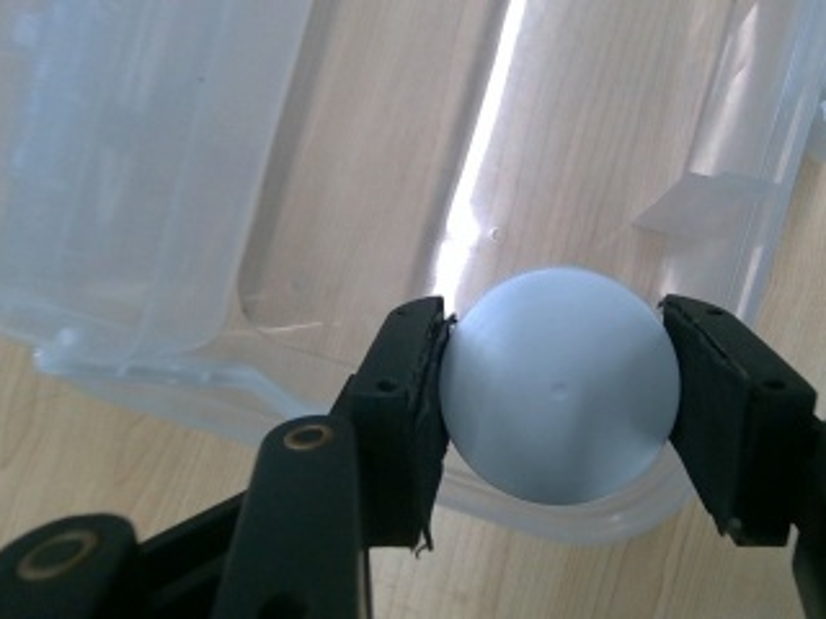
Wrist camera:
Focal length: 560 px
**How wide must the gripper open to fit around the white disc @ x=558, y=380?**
Just about 3.7 cm.

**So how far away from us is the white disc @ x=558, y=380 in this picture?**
Close to 8.4 cm.

